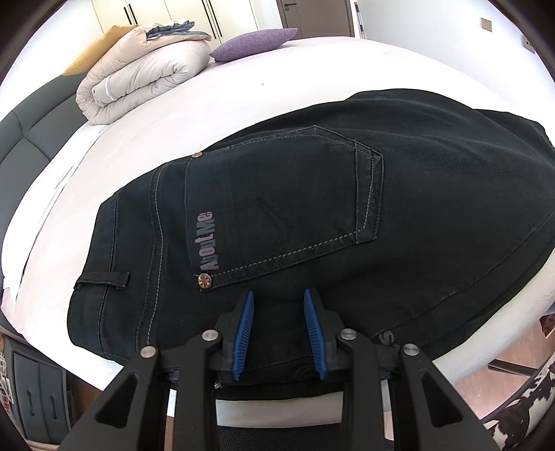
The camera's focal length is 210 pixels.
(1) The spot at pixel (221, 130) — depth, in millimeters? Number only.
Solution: 301
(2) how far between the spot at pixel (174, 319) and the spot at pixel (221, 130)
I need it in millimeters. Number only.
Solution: 284
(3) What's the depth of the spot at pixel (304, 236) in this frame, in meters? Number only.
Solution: 0.128
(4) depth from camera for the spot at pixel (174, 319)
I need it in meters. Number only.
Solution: 0.125
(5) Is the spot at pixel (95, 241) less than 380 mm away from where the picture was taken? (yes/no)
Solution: Yes
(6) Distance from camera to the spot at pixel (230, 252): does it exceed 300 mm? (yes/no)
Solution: No
